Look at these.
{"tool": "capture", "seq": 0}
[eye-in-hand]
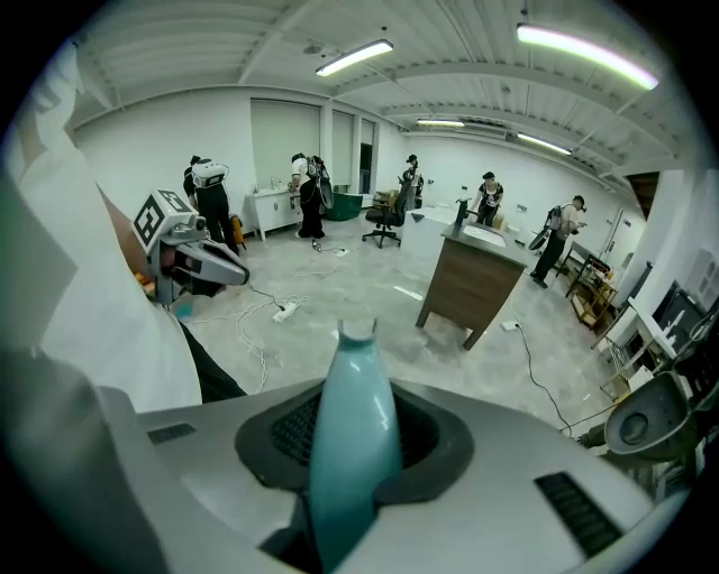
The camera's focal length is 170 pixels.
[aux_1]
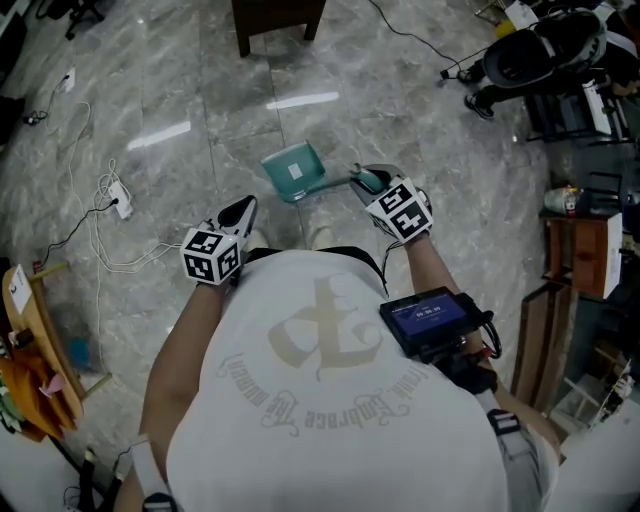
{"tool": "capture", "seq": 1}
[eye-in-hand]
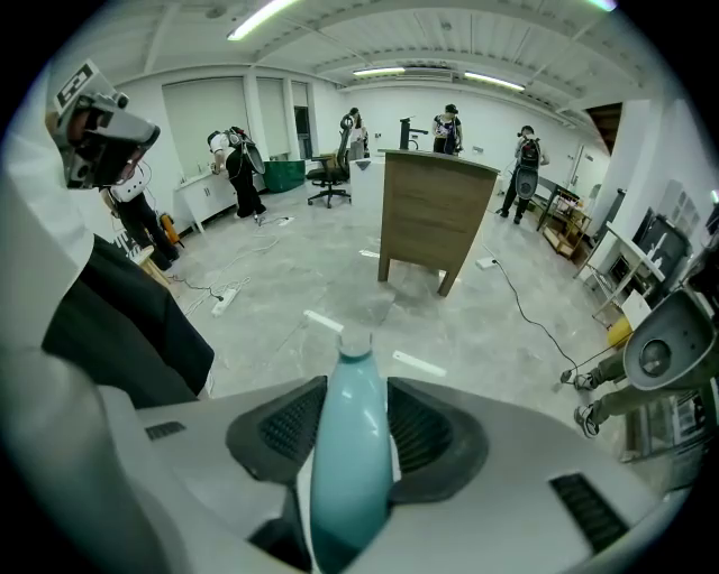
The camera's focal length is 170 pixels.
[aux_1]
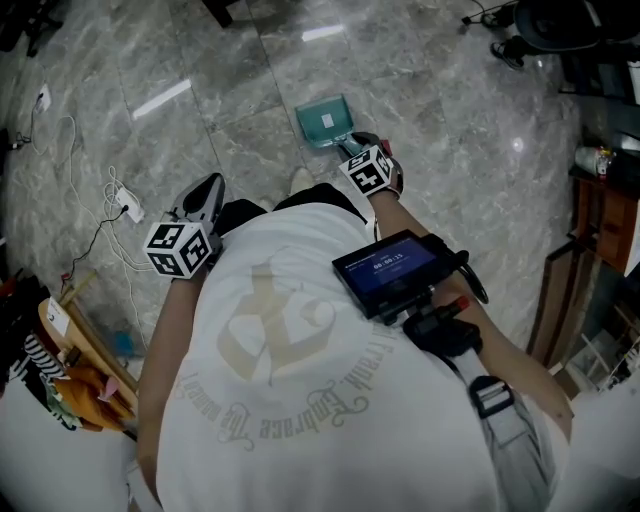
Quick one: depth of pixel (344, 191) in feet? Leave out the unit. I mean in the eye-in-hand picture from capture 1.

7.3

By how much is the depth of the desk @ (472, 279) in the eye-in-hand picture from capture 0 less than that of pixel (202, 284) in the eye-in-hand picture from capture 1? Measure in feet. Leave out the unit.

0.9

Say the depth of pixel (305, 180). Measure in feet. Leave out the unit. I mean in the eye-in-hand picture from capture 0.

7.1

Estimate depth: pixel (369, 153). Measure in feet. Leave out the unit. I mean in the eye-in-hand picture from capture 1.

9.9

